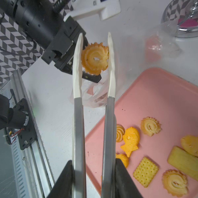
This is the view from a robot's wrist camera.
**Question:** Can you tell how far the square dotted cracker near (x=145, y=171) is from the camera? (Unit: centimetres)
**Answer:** approx. 22.8 cm

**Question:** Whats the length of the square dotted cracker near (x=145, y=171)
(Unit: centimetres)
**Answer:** approx. 4.7 cm

